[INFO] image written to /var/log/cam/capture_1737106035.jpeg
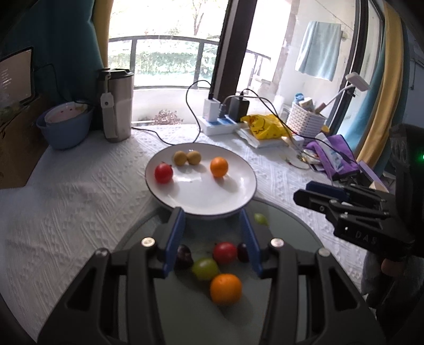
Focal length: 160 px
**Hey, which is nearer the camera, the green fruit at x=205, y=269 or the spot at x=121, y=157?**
The green fruit at x=205, y=269

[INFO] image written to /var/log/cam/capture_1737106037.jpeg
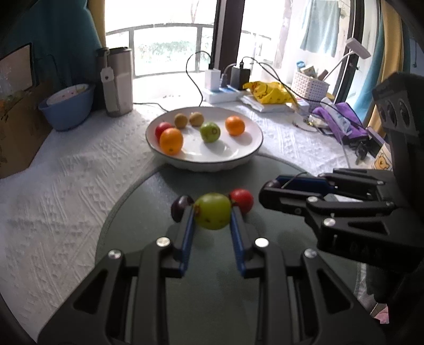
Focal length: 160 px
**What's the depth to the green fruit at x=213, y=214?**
10.9 centimeters

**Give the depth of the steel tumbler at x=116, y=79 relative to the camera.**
25.7 centimeters

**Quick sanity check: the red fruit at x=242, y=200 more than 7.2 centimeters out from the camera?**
Yes

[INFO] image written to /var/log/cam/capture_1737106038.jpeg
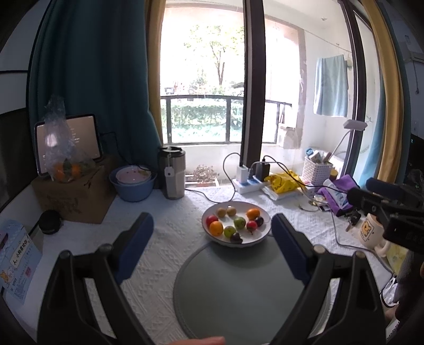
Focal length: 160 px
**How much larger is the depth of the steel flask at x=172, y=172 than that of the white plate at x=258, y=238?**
12.0 centimeters

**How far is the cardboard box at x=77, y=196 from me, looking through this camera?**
31.7 centimeters

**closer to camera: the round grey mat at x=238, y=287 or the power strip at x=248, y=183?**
The round grey mat

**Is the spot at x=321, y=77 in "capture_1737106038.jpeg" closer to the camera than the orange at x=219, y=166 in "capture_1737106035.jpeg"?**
No

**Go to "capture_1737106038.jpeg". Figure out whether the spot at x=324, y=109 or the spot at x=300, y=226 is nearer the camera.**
The spot at x=300, y=226

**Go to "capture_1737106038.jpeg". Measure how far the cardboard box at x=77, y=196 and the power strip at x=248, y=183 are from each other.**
55.8 centimeters

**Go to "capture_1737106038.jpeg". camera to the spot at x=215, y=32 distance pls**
96.6 centimeters

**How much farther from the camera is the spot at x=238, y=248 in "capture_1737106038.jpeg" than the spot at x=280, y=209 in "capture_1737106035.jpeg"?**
8.7 centimeters

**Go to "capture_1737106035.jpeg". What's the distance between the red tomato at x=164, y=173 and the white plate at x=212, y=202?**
8.5 centimeters

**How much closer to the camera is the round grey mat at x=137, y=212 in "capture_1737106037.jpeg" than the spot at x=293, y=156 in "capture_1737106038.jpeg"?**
195.9 centimeters

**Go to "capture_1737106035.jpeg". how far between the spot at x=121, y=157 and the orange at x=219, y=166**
19.9 centimeters

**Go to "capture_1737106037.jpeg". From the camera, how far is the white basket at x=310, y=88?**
36.6 centimeters

